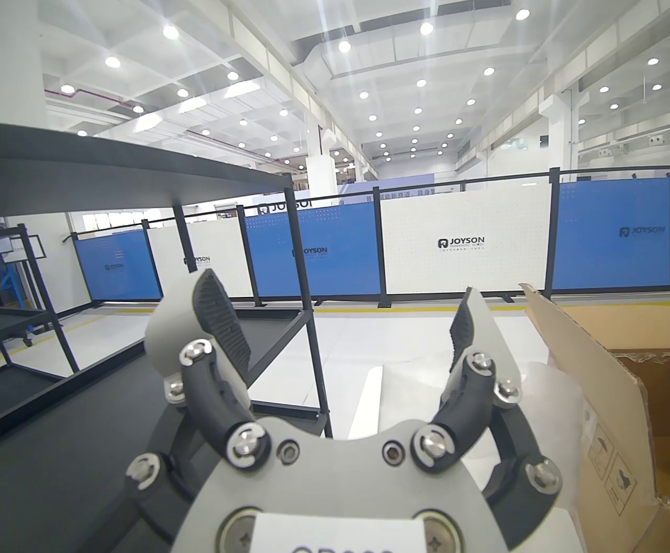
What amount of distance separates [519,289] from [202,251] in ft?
10.649

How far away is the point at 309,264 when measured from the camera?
2.635 m

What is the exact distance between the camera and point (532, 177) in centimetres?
197.8

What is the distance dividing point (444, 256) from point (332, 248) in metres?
1.061

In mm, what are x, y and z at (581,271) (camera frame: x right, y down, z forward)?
(2052, -48, 2033)

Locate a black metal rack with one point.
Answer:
(131,173)

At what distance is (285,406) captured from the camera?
2.625 feet

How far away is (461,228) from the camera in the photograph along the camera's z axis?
2.186m

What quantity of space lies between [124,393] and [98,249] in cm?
378.0

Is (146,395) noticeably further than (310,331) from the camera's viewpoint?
No

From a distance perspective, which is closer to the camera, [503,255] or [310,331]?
[310,331]

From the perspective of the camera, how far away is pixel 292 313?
678 millimetres

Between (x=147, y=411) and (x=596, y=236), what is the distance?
9.535 ft

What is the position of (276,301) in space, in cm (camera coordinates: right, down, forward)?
(-73.2, 27.9, 282.4)

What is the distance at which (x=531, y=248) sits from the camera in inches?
82.32

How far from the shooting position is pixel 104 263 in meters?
3.048

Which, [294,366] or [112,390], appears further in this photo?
[294,366]

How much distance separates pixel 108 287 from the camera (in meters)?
3.163
